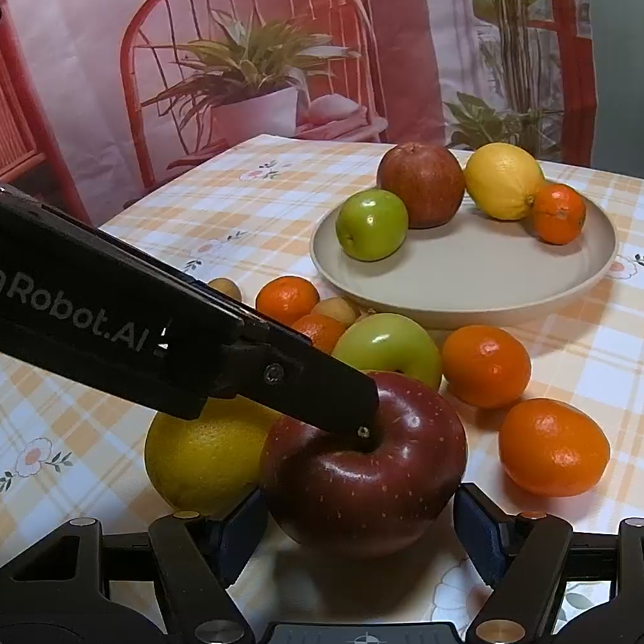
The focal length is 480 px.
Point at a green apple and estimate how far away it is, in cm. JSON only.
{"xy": [374, 218], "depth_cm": 28.3}
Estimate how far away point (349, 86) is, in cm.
69.0
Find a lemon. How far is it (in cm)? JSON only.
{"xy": [505, 177], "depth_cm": 29.1}
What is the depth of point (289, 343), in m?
0.101
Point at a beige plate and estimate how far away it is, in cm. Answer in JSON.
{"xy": [473, 269], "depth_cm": 28.5}
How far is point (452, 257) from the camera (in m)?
0.298
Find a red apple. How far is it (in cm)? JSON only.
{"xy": [345, 500], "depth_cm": 11.4}
